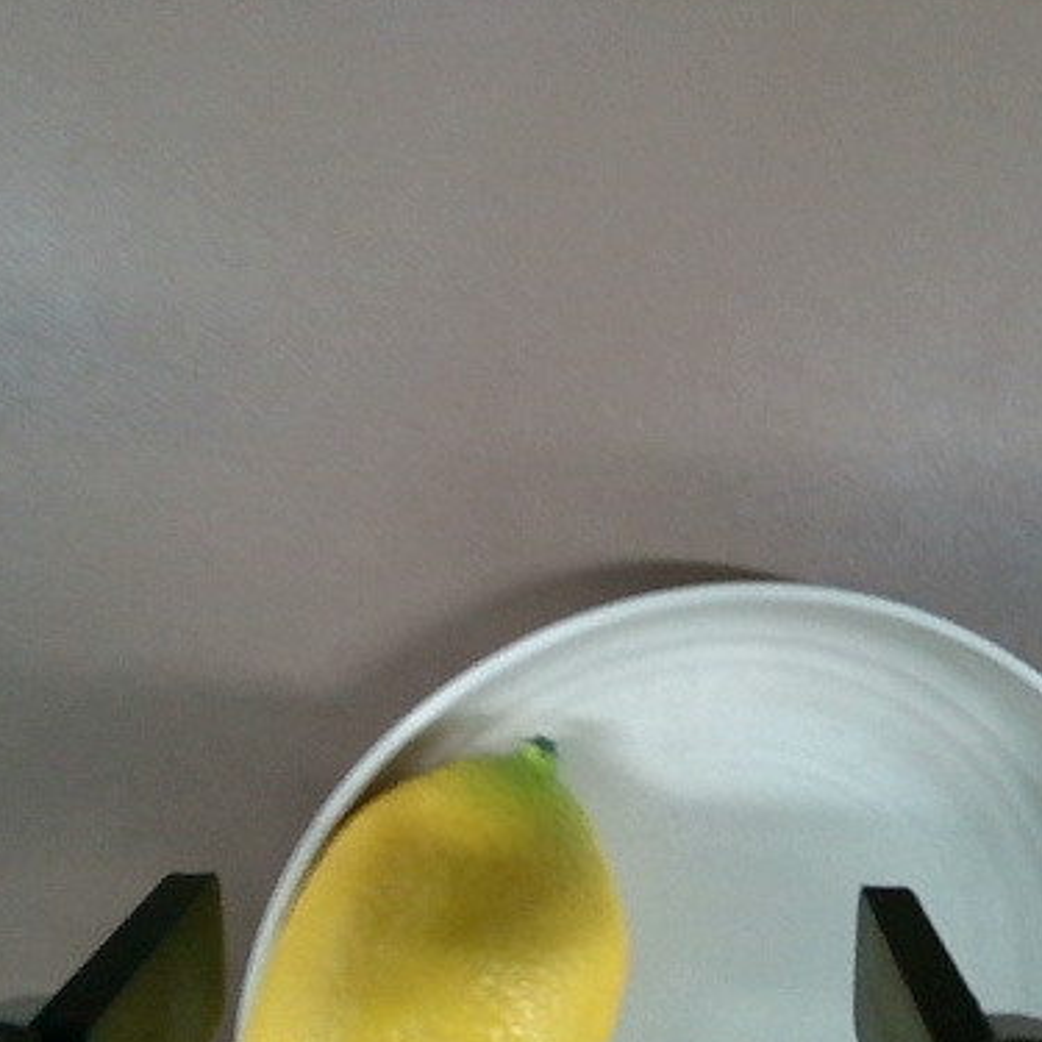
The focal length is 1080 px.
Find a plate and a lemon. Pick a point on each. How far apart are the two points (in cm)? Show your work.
Plate: at (1021, 823), depth ~ 23.5 cm
Lemon: at (440, 976), depth ~ 17.4 cm
Offset in the image plane ~ 11.8 cm
Depth offset = 23.5 - 17.4 = 6.1 cm
Straight-line distance = sqrt(offset in the image plane**2 + depth offset**2) = sqrt(11.8**2 + 6.1**2) = 13.3 cm
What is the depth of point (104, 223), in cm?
21.3
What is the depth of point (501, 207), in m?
0.222
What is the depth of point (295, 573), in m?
0.224
